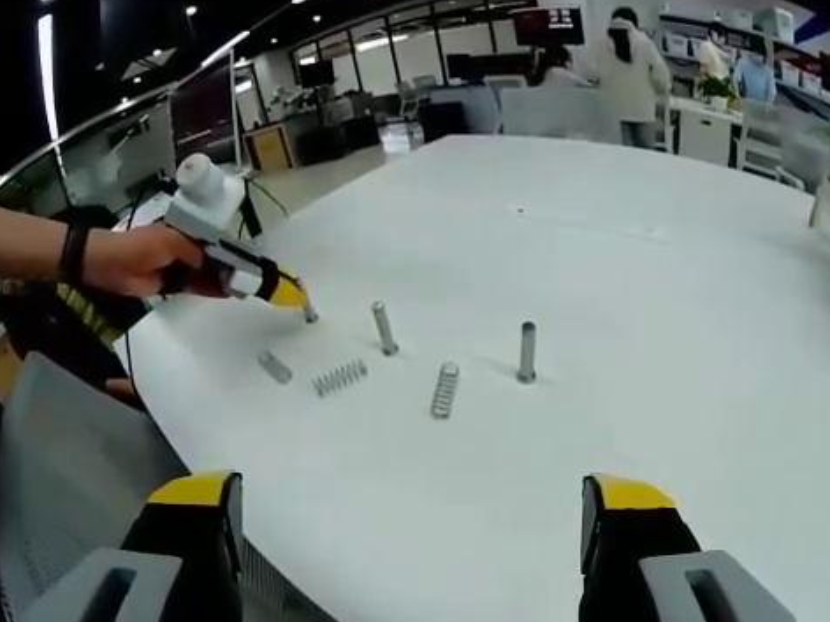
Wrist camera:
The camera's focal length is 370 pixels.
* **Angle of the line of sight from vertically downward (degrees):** 54 degrees
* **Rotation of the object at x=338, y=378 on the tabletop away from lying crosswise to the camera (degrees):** 31 degrees
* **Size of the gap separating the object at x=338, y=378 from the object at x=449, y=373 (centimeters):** 7 centimetres
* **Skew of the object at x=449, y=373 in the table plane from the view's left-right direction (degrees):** 76 degrees
